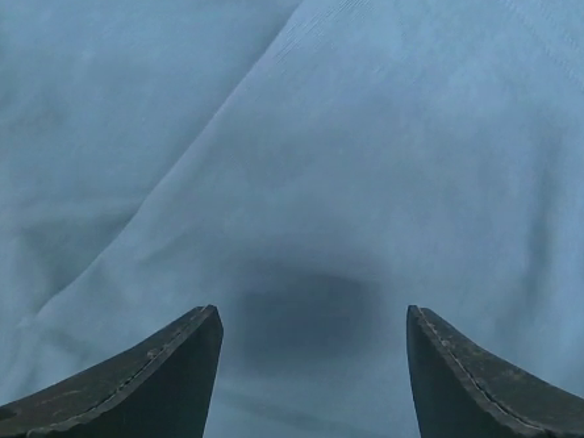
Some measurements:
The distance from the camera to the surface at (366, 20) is 167 mm.
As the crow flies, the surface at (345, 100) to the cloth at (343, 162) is 20 mm.
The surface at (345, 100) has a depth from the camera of 170 mm.
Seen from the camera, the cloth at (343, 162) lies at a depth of 171 mm.
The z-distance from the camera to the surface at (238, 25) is 169 mm.
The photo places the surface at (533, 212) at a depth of 168 mm.
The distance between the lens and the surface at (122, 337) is 182 mm.
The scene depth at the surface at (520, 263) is 170 mm.
